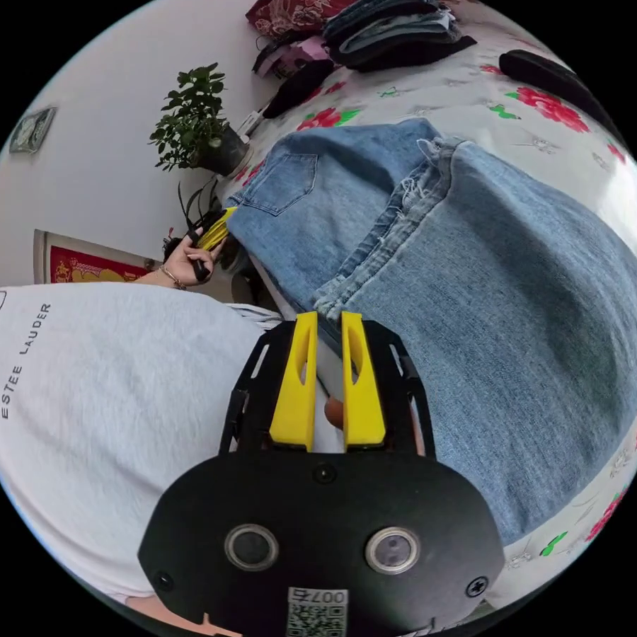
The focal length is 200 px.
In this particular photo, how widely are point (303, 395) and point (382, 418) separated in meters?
0.031

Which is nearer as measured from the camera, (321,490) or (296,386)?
(321,490)

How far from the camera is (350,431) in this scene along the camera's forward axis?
60mm

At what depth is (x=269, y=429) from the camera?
0.202 ft

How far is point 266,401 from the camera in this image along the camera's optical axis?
0.071 metres

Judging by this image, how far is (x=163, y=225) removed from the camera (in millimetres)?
867

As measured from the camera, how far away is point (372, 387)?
0.244ft

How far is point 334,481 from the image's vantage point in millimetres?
42

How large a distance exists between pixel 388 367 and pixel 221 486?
7.6cm

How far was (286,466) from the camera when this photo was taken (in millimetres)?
45

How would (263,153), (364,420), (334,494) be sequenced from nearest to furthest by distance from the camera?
1. (334,494)
2. (364,420)
3. (263,153)

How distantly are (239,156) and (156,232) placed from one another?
0.736 m

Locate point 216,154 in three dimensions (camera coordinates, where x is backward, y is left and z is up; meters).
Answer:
(-0.511, 0.365, 0.585)

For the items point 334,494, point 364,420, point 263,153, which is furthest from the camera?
point 263,153

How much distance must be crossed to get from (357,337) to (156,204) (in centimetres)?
130.6

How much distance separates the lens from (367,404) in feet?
0.224

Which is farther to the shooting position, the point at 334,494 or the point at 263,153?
the point at 263,153

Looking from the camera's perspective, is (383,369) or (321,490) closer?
(321,490)

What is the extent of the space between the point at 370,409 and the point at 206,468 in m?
0.058

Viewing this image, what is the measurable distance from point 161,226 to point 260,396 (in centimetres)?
131.5

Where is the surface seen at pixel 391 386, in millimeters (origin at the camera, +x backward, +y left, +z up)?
(-74, -29, -27)

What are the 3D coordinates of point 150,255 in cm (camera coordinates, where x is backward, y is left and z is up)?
(-97.8, 108.8, 40.7)

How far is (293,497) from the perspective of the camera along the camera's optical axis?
0.124 feet
